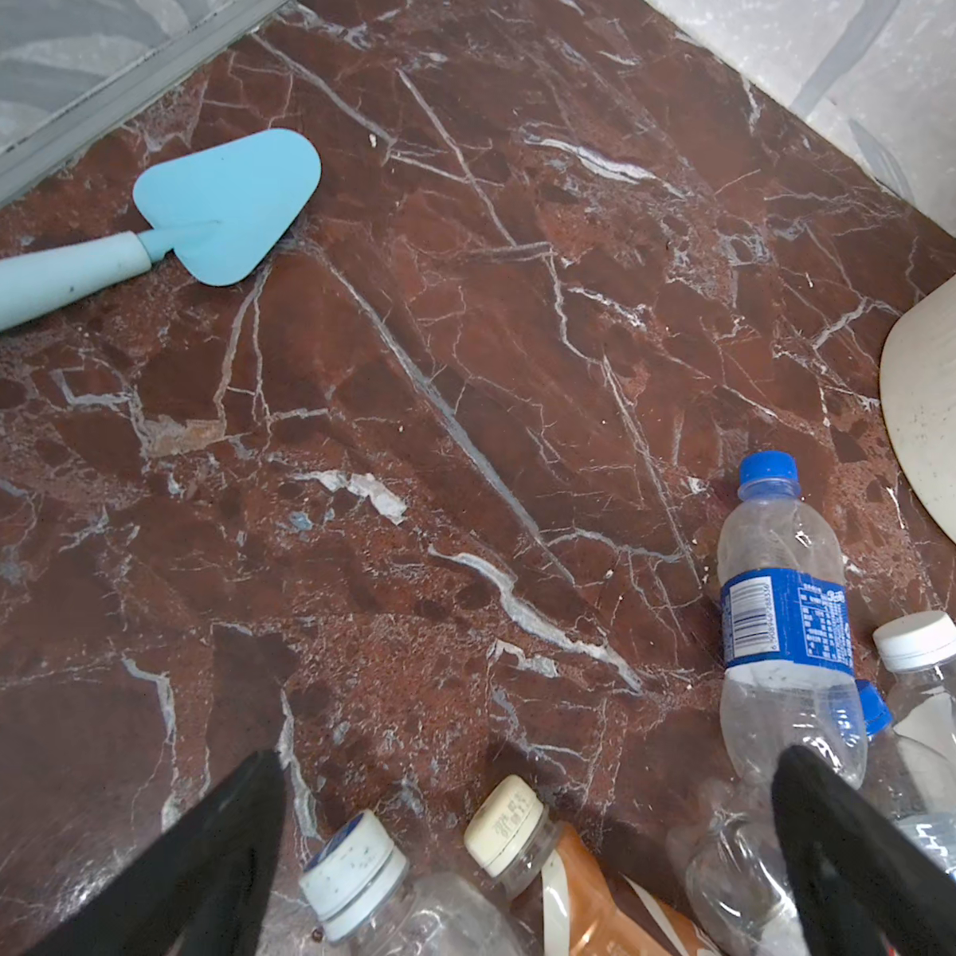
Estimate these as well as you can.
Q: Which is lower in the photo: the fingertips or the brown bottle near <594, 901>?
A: The brown bottle near <594, 901> is lower in the photo.
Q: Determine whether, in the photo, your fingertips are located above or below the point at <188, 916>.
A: In the photo, the fingertips are above the point at <188, 916>.
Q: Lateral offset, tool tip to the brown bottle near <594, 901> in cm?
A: Best guess: 2.6 cm to the right.
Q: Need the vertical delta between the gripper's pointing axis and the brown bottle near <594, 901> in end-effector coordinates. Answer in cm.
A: Nudge it 14.0 cm down.
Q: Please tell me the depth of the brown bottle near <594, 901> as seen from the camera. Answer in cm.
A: Approximately 20.5 cm.
